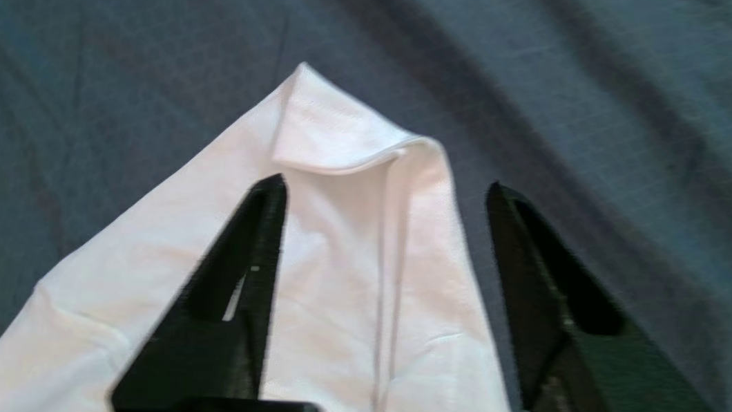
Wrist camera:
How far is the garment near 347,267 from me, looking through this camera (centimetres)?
19 cm
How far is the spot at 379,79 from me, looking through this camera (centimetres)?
21 cm
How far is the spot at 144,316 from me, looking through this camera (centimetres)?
19 cm
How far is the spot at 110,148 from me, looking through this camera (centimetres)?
20 cm
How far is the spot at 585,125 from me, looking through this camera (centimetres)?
21 cm
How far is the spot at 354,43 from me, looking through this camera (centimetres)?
21 cm
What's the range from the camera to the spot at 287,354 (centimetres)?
19 cm
